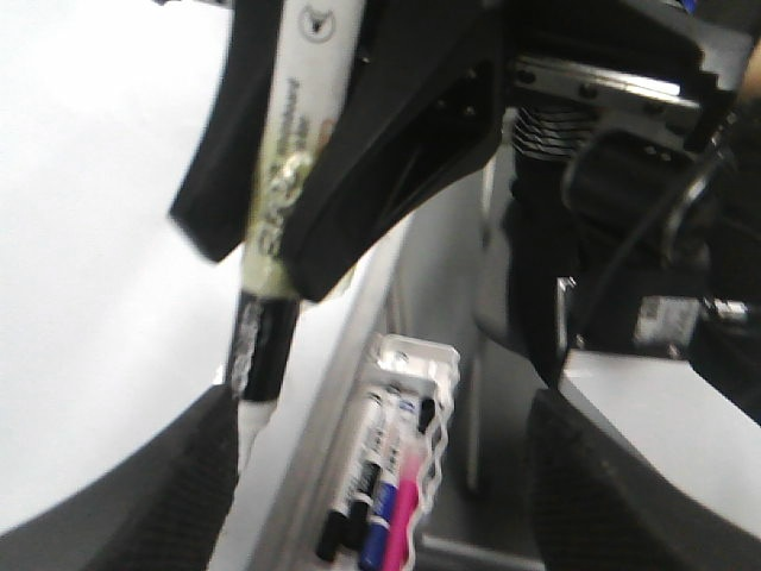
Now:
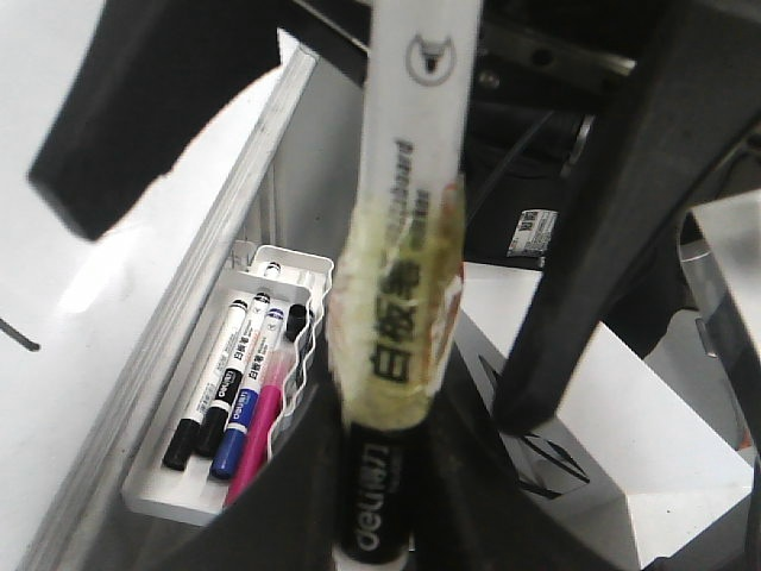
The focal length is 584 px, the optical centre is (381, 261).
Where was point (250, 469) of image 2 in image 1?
[394, 565]
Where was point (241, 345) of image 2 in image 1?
[378, 438]
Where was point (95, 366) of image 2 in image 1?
[266, 464]
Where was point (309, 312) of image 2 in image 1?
[438, 404]
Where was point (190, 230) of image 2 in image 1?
[335, 336]
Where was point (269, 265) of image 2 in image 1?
[396, 356]
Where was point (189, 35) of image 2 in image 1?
moved
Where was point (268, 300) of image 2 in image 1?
[398, 392]
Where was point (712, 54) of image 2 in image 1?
moved
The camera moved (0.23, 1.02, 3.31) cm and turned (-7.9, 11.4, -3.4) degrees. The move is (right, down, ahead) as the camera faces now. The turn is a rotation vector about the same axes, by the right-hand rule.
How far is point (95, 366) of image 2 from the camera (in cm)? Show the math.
In image 1: (266, 464)
Lens distortion: small
Corrected for the turn = (266, 464) rotated by (7.9, -11.4, 3.4) degrees = (135, 376)
Disparity in x = 135 − 95 = 40 px
Pixels from centre = 135 − 381 = -246 px
Depth = (focal length × move right − pixels from centre × move ahead) ÷ disparity = (584 × 0.23 − (-246) × 3.31) ÷ 40 = (134.32 − (-814.26)) ÷ 40 = 948.58 ÷ 40 = 23.7 cm
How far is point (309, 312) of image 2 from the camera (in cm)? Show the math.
In image 1: (438, 404)
Lens distortion: small
Corrected for the turn = (438, 404) rotated by (7.9, -11.4, 3.4) degrees = (315, 321)
Disparity in y = 321 − 312 = 9 px, too small to triangulate
Depth ≈ 49.7 cm
